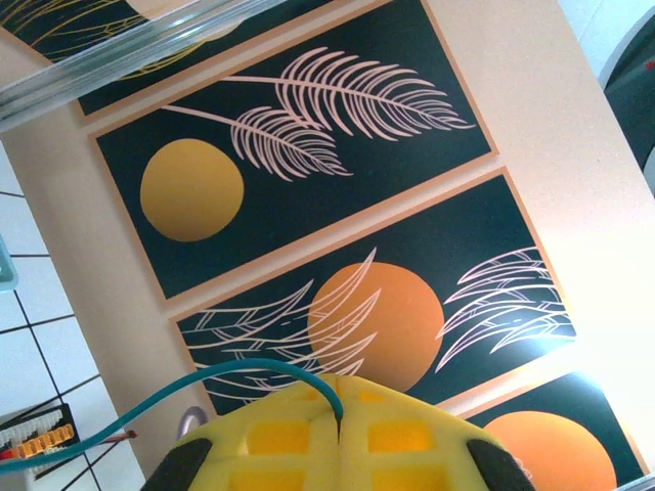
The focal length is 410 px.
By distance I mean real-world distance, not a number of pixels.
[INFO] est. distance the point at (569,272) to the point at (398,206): 0.31 m.
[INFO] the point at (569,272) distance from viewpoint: 0.67 m.
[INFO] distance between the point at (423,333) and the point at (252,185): 0.38 m.
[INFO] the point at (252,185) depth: 0.69 m.
